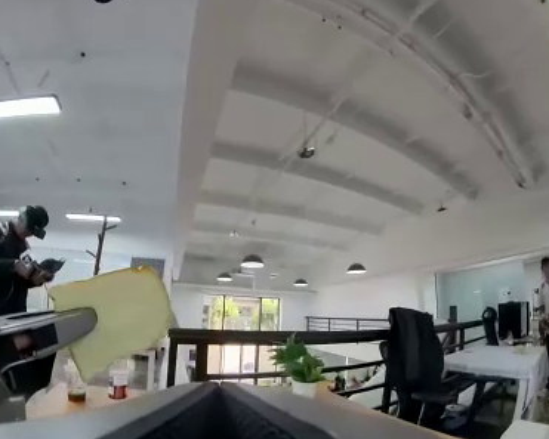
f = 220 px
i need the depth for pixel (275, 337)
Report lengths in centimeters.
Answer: About 112.3 centimeters from the camera.
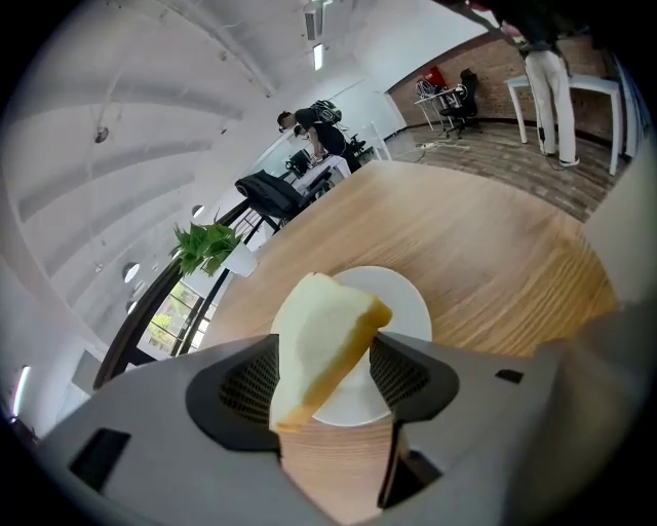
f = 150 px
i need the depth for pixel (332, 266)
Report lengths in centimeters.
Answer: About 25.2 centimeters from the camera.
